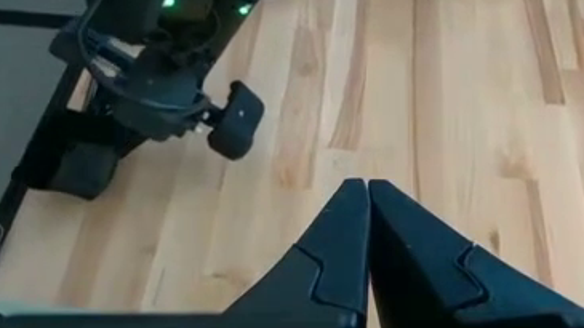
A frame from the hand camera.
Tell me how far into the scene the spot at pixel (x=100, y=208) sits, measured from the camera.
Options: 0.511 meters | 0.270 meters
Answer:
0.511 meters
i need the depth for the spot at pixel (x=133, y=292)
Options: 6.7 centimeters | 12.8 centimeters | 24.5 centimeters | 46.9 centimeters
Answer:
46.9 centimeters
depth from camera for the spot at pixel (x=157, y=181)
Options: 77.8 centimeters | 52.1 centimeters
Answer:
52.1 centimeters
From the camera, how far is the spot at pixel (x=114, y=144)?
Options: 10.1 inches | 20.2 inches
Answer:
20.2 inches
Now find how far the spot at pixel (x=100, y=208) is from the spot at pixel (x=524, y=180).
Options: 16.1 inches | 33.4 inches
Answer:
16.1 inches
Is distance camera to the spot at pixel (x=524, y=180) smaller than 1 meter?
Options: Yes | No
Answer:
Yes
